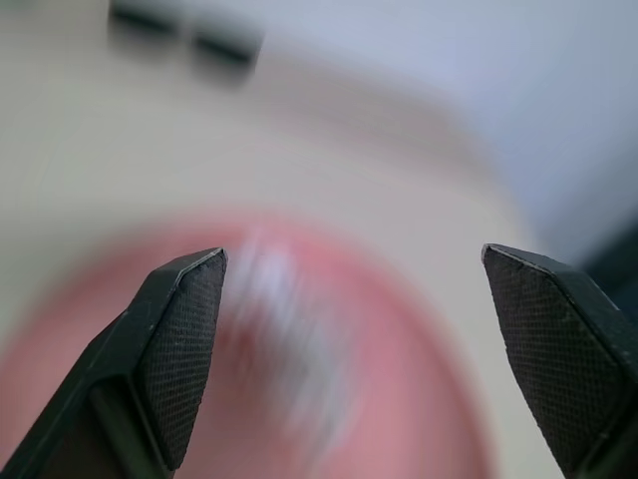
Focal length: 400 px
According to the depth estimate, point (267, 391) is 6.9 inches from the camera.
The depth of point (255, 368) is 7.1 inches.
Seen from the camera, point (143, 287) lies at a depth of 2.9 inches.
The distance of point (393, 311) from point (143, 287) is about 6.4 inches.
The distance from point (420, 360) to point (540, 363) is 5.3 inches.
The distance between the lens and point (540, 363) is 2.9 inches.
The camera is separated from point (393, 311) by 8.4 inches.
